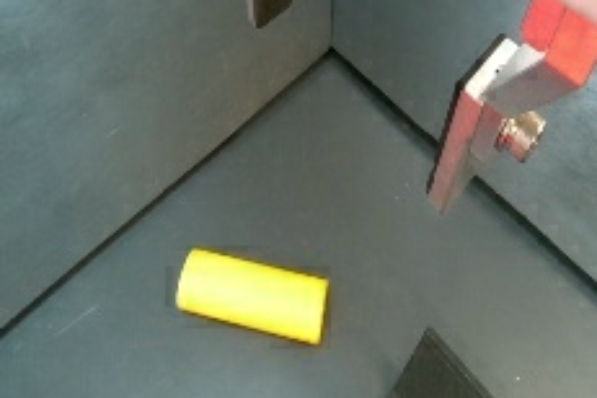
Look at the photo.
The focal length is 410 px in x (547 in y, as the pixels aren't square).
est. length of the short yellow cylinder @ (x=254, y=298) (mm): 102
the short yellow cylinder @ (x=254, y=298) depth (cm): 27.2
